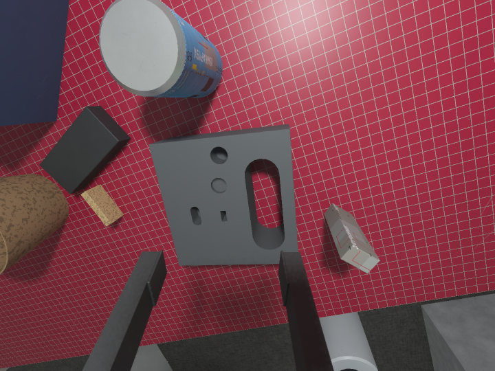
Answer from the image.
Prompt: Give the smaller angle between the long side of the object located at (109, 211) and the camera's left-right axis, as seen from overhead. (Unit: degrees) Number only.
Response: 59

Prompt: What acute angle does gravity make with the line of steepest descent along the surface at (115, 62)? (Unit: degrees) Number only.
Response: 90

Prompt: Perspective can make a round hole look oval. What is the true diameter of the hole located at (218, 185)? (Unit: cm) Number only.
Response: 2

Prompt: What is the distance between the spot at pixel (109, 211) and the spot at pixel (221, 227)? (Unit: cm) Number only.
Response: 18

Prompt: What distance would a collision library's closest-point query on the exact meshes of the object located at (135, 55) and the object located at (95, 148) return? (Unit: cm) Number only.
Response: 9

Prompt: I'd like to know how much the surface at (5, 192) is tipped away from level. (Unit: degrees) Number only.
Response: 82

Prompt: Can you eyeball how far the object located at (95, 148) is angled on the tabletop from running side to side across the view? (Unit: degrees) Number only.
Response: 41

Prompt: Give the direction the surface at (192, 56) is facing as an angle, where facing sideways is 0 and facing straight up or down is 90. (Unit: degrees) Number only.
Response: 0

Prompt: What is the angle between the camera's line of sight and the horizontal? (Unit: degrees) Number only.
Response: 69

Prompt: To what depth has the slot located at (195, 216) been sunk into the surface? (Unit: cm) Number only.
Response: 2

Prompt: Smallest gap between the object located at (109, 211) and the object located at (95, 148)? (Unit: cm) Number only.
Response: 1

